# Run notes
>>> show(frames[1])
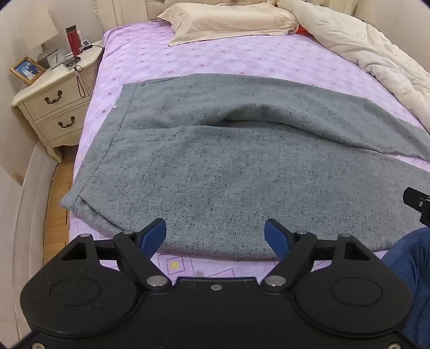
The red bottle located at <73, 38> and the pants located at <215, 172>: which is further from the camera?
The red bottle sits farther back.
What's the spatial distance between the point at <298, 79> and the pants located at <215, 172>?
They're about 0.367 m apart.
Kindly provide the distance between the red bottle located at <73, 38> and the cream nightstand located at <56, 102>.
Close to 0.356 m.
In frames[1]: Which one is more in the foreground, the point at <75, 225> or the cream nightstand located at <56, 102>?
That's the point at <75, 225>.
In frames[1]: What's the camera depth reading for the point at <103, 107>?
Looks like 0.407 m.
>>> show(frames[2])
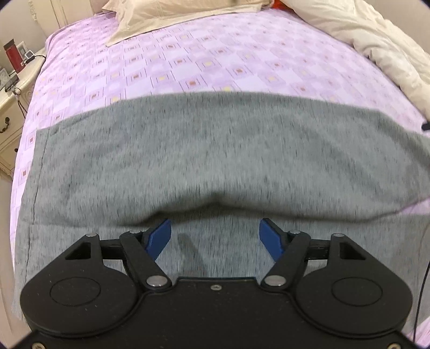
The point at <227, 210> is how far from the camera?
Roughly 0.194 m from the viewpoint.
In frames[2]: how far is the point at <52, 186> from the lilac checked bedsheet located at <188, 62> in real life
I'd say 0.300 m.
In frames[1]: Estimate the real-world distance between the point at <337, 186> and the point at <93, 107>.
Somewhere around 0.558 m.
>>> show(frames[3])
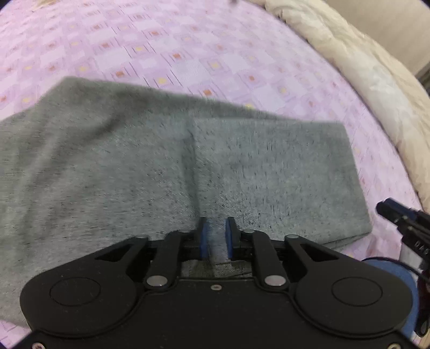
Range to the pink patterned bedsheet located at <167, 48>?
Roughly 0.256 m.
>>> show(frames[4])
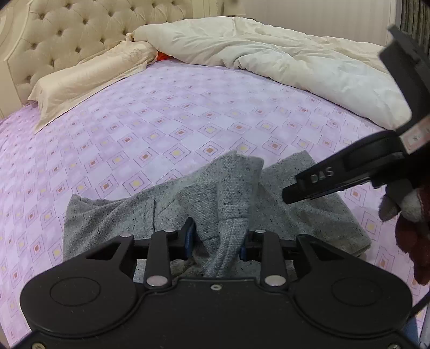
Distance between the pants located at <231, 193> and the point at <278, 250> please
Best guess: 0.071 m.
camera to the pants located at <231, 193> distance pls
About 0.147 m.
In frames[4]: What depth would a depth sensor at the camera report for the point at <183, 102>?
Looks like 0.484 m.
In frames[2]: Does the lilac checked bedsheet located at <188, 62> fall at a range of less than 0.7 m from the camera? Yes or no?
yes
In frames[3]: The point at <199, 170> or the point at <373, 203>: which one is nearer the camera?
It looks like the point at <199, 170> is nearer.
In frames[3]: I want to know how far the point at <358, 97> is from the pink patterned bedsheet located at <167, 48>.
approx 0.521 m
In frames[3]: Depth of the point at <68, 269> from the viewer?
Depth: 0.055 m.
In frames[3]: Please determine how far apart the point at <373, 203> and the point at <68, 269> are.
0.399 m
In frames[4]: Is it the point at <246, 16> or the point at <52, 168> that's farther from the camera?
The point at <246, 16> is further away.
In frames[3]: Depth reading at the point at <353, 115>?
Somewhere near 0.372 m.
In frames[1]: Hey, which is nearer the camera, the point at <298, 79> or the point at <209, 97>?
It looks like the point at <209, 97> is nearer.
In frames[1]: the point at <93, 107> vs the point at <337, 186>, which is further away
The point at <93, 107>, I'd say.
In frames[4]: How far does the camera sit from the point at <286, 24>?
Around 1.366 m.
